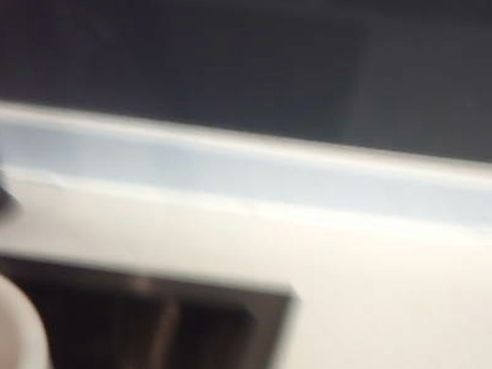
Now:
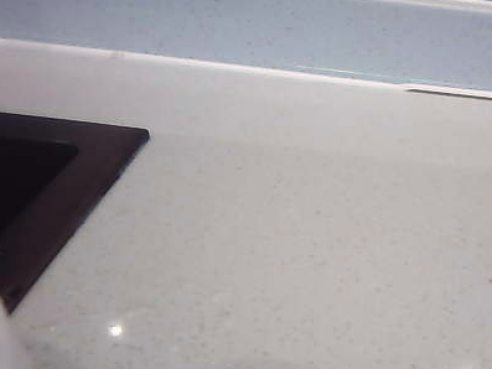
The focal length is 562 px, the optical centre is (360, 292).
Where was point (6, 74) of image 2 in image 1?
[174, 232]
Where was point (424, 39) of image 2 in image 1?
out of view
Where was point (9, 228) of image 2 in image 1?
out of view
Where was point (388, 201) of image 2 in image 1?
[486, 362]
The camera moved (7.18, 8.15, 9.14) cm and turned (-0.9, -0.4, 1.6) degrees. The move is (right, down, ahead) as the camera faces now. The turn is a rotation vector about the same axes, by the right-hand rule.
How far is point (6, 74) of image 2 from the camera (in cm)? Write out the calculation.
Match in image 1: (174, 232)
Lens distortion: small
With the camera's turn undone = (174, 232) rotated by (0.9, 0.4, -1.6) degrees = (176, 228)
Disparity in x = 176 - 6 = 170 px
Pixels from centre = 176 - 360 = -184 px
Depth = (focal length * move right - pixels from centre * move ahead) / disparity = (562 * 7.18 - (-184) * 9.14) / 170 = (4035.16 - (-1681.76)) / 170 = 5716.92 / 170 = 33.6 cm
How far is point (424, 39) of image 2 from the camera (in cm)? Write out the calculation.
Match in image 1: out of view, so can't triangulate
Depth by eye ≈ 35.4 cm
